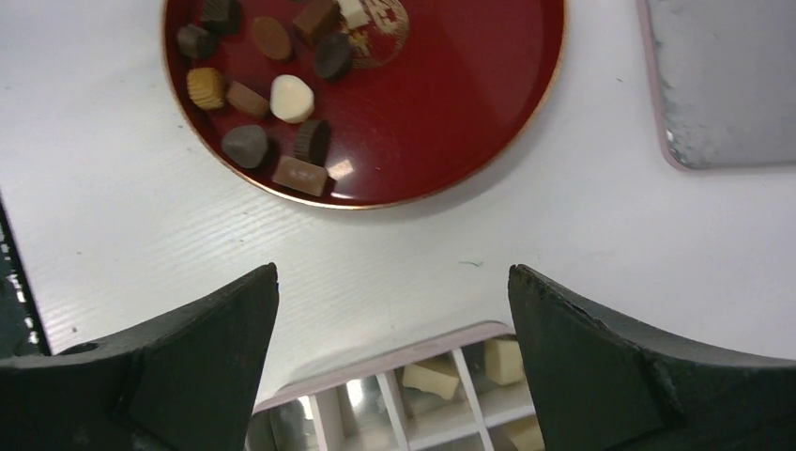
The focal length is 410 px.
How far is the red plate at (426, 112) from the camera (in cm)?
29.7
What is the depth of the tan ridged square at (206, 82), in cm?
29.0
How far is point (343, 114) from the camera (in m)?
0.309
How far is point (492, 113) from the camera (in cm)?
30.5
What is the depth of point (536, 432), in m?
0.246
